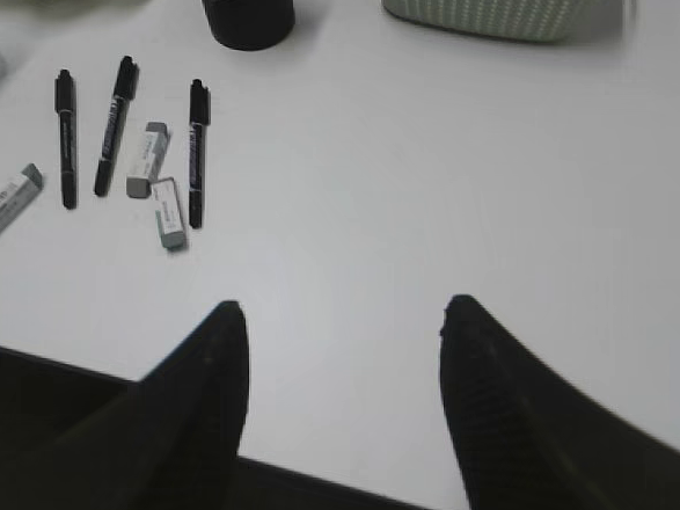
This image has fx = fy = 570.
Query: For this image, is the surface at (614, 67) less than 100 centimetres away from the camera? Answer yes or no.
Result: Yes
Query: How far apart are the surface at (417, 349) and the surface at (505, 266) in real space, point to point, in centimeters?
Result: 8.1
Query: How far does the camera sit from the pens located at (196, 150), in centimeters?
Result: 42.0
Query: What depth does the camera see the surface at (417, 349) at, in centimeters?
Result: 34.3
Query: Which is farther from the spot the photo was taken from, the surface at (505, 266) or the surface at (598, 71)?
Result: surface at (598, 71)
